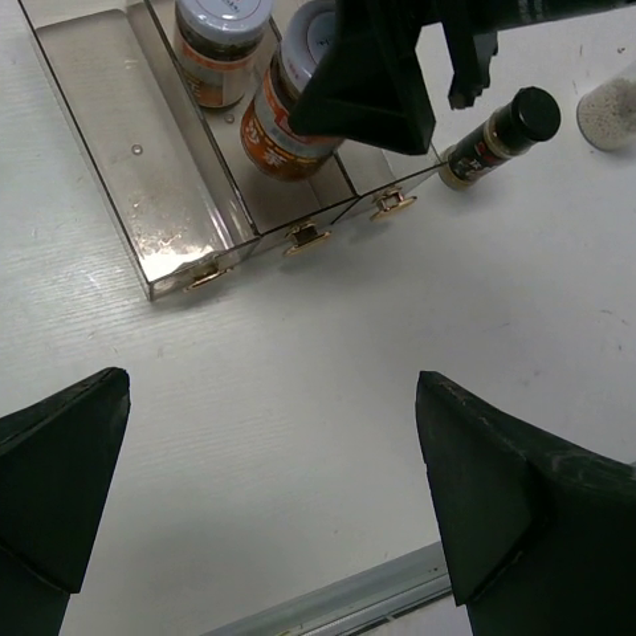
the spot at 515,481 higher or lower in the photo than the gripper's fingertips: lower
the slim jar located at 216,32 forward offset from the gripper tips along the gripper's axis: 26.4 cm
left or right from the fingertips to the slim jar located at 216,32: left
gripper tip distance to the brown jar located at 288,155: 20.7 cm
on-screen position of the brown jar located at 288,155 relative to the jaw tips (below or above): above
